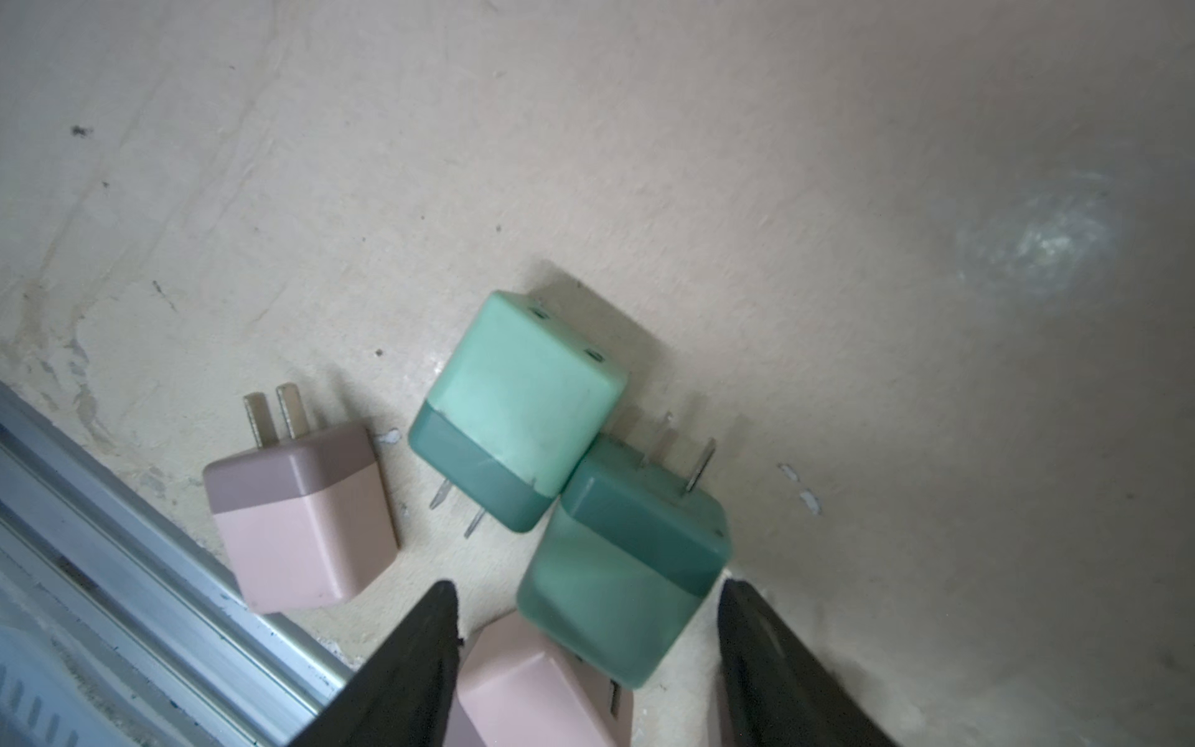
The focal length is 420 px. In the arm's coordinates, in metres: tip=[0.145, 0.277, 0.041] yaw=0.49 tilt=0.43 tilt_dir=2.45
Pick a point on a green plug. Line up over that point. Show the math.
Green plug: at (632, 556)
Where the gripper would land: (598, 589)
Offset right in the image ≈ 0.008 m
Offset up in the image ≈ 0.009 m
Image right, in the arm's axes = (cos(yaw), sin(yaw)) = (cos(0.49), sin(0.49)) = (0.882, 0.471)
Image up, in the arm's axes = (-sin(yaw), cos(yaw)) = (-0.471, 0.882)
Move = offset right × image right + offset up × image up = 0.008 × (0.882, 0.471) + 0.009 × (-0.471, 0.882) = (0.003, 0.012) m
Goal = tip + move = (0.145, 0.277) + (0.003, 0.012) = (0.148, 0.289) m
Distance to move = √(0.003² + 0.012²) = 0.012 m
Lined up before the move (within 0.02 m)? 0.012 < 0.02, so yes
